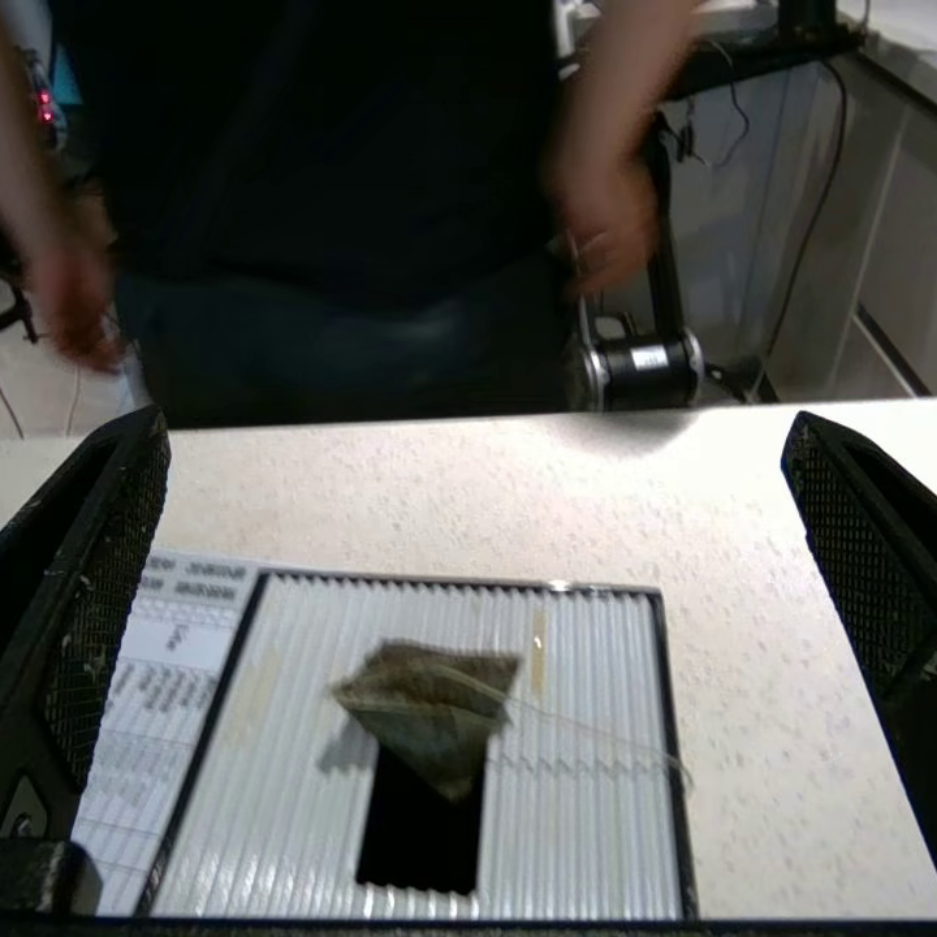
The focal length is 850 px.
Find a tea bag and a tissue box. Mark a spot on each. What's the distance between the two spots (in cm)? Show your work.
Tea bag: pixel (435, 709), depth ≈ 23.1 cm
Tissue box: pixel (588, 808), depth ≈ 21.8 cm
Difference in the image plane ≈ 4.5 cm
Depth difference = 23.1 - 21.8 = 1.3 cm
Distance = √(difference in the image plane² + depth difference²) = √(4.5² + 1.3²) = 4.7 cm
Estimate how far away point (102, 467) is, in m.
0.110
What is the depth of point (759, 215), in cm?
164.6
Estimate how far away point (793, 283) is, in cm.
169.9
